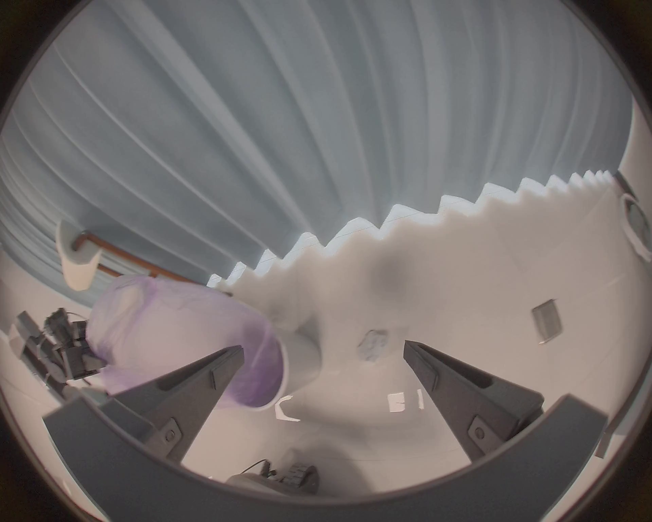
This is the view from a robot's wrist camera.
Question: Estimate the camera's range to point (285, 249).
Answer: I'd say 70.4 cm.

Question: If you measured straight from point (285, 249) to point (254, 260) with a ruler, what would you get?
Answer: My estimate is 16.8 cm.

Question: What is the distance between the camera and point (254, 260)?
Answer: Its depth is about 75.7 cm.

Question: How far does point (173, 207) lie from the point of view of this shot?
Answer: Roughly 42.6 cm from the viewpoint.

